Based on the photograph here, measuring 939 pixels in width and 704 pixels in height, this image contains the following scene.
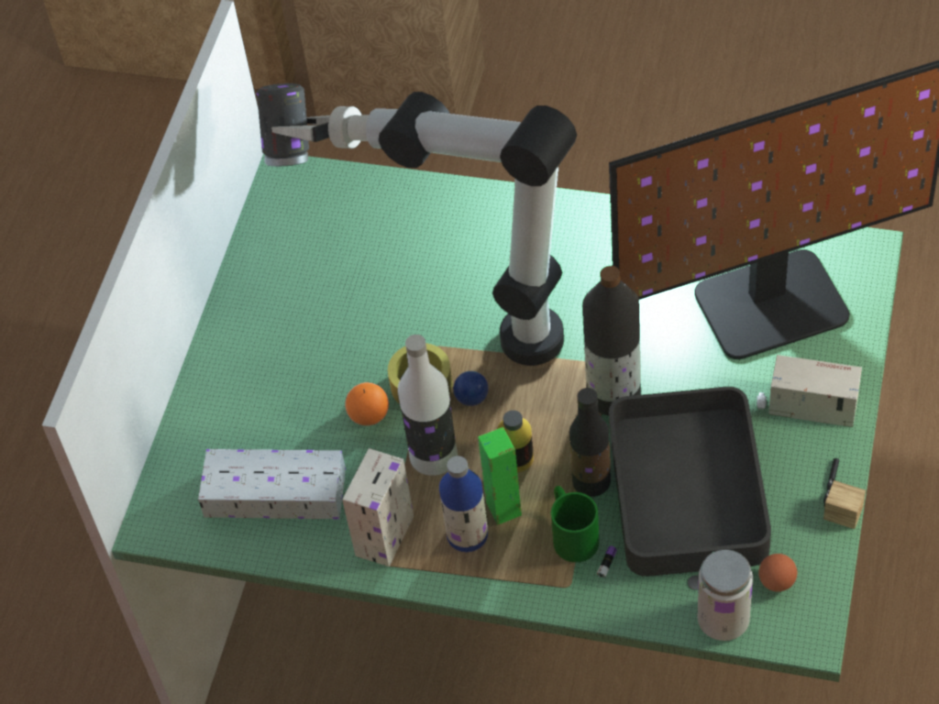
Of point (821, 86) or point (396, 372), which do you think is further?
point (821, 86)

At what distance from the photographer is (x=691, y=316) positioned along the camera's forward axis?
3412mm

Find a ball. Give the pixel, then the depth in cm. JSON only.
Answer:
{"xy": [470, 388], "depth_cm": 329.3}

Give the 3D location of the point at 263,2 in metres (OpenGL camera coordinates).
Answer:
(-0.448, 0.761, -4.501)

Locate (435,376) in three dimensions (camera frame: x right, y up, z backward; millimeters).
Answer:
(-52, -36, -3102)

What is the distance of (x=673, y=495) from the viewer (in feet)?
10.518

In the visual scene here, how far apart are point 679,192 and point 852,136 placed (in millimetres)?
282

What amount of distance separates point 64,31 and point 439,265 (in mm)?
1609

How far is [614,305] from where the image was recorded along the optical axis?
3.101 m

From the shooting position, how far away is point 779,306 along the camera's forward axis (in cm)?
339.8

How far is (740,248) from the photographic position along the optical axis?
3.256 meters

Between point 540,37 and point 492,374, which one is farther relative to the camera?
point 540,37

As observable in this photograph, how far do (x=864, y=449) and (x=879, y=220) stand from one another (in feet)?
1.237

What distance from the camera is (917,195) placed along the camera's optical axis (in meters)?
3.304

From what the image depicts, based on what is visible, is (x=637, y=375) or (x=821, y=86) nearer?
(x=637, y=375)

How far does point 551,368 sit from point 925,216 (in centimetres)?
134.4

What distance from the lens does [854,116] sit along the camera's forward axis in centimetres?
309.5

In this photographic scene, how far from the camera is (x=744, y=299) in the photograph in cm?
341.2
